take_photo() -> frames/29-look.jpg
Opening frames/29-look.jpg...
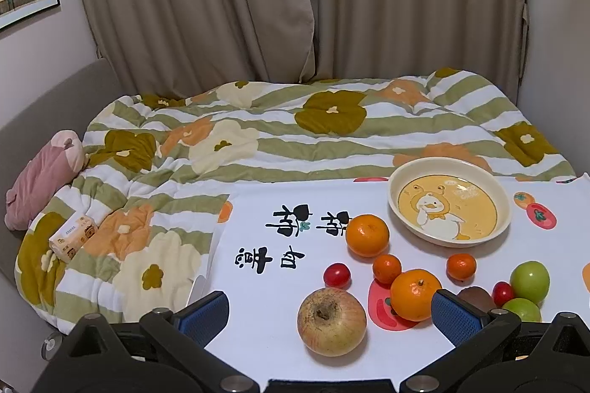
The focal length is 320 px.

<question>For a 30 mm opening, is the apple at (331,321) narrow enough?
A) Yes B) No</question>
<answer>B)</answer>
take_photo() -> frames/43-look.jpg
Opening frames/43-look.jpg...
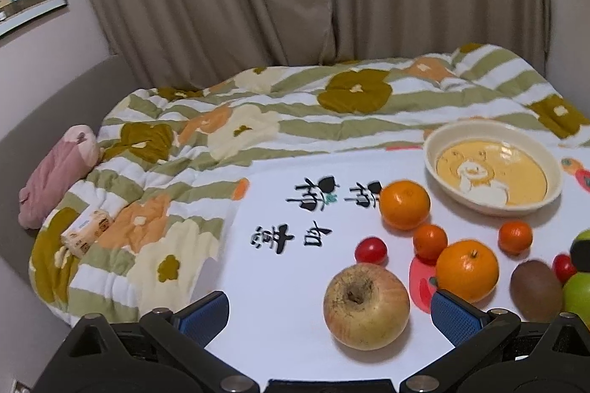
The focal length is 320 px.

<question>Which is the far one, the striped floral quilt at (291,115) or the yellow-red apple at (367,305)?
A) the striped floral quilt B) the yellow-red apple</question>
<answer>A)</answer>
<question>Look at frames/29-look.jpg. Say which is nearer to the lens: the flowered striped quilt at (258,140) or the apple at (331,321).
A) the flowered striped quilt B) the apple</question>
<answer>B)</answer>
